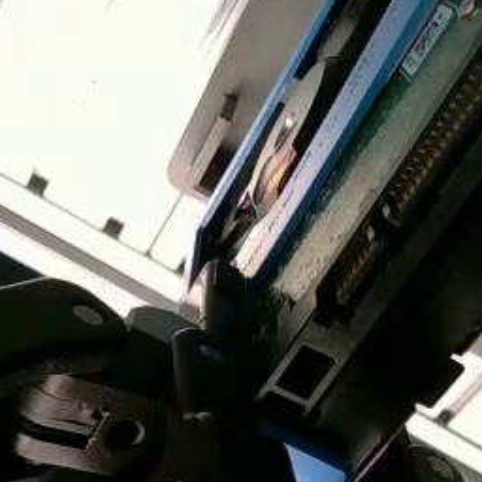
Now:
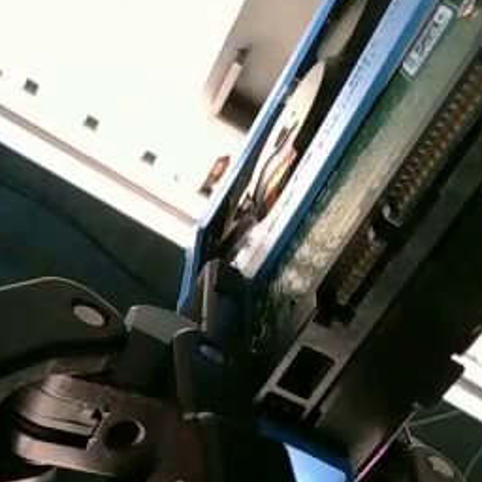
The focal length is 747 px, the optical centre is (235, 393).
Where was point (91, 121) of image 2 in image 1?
[38, 180]
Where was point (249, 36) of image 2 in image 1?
[237, 79]
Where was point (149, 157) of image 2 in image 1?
[114, 226]
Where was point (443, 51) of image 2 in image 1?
moved
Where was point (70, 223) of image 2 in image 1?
hidden
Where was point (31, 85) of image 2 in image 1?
out of view
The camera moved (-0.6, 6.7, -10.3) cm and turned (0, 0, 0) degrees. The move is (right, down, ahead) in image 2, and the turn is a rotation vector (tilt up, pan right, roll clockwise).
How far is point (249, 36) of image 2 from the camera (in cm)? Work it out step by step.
Same point in image 1: (237, 79)
Lens distortion: small
With the camera's turn undone = (237, 79) rotated by (0, 0, 0) degrees = (237, 79)
Shift in y = 79 − 36 = 43 px
Pixels from centre = 79 − 393 = -314 px
Depth = (focal length × move down − pixels from centre × move ahead) / shift = (747 × 6.7 − (-314) × (-10.3)) / 43 = (5004.9 − 3234.2) / 43 = 1770.7 / 43 = 41.2 cm
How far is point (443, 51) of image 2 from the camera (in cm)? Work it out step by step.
Same point in image 1: it moved, so can't triangulate
Estimated depth ≈ 10.1 cm
